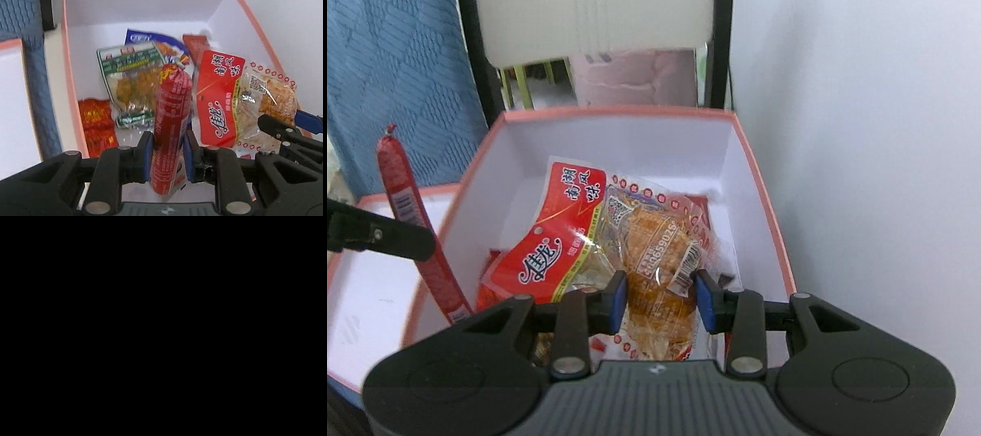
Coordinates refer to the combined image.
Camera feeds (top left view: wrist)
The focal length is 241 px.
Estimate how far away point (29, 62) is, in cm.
35.0
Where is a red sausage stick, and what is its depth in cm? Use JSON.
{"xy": [171, 116], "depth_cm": 12.4}
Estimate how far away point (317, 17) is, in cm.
41.3
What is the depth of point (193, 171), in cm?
10.4
